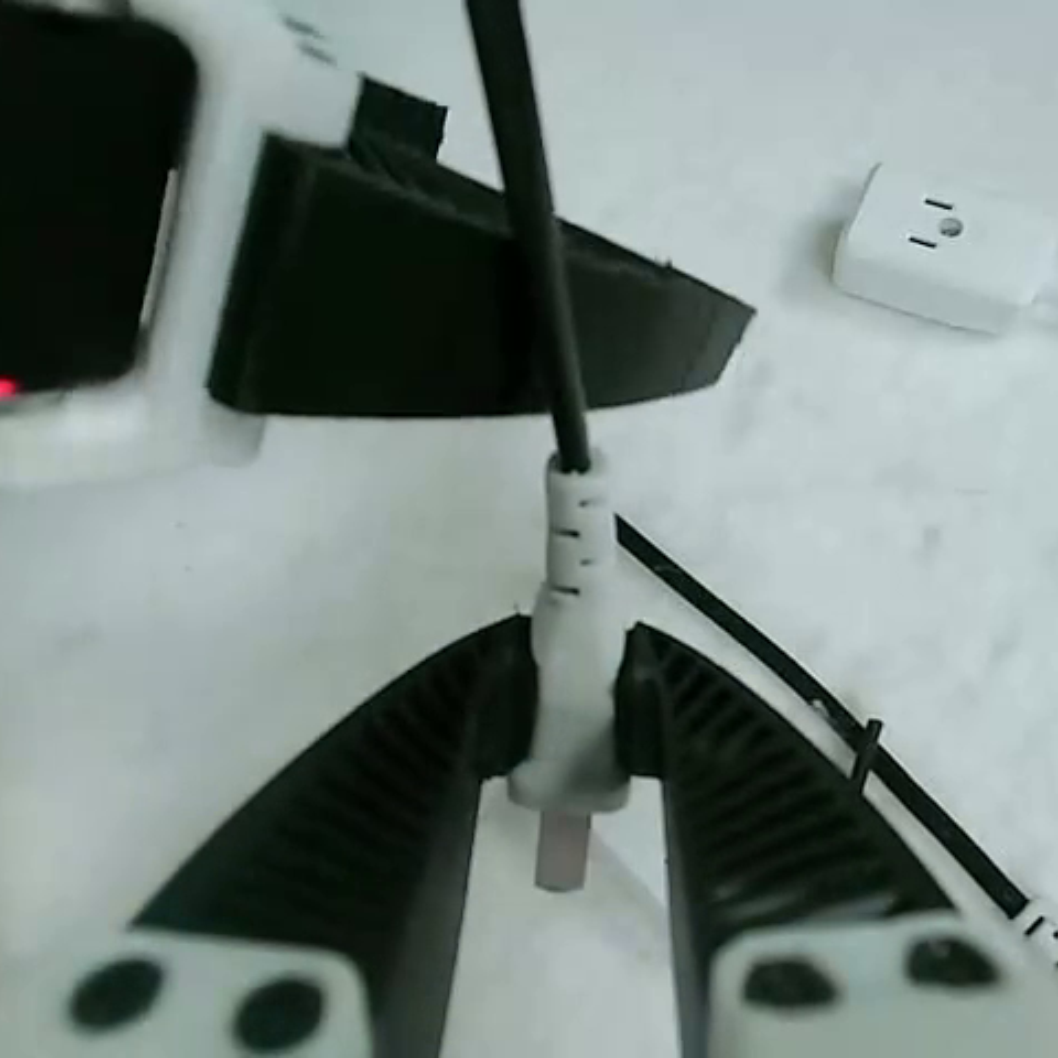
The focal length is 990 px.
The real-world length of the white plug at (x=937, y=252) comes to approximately 5.2 centimeters.
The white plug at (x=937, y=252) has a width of 3.7 centimeters.
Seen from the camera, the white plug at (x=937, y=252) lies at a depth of 25.5 centimeters.
